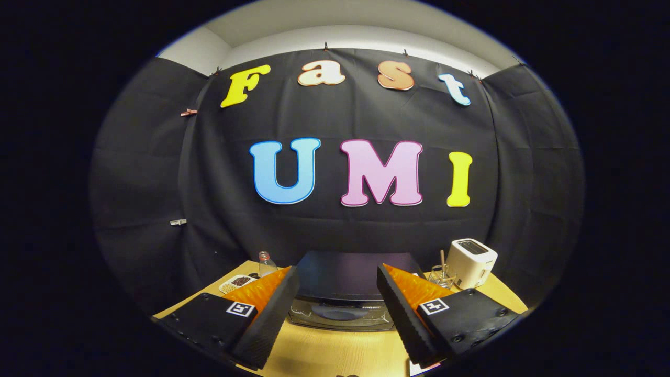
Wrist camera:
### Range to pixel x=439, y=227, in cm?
71.4

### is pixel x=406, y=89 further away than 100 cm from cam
No.

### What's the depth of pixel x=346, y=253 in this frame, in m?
0.497

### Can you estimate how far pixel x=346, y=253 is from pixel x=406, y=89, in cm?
91.5

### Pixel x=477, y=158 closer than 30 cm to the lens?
No.

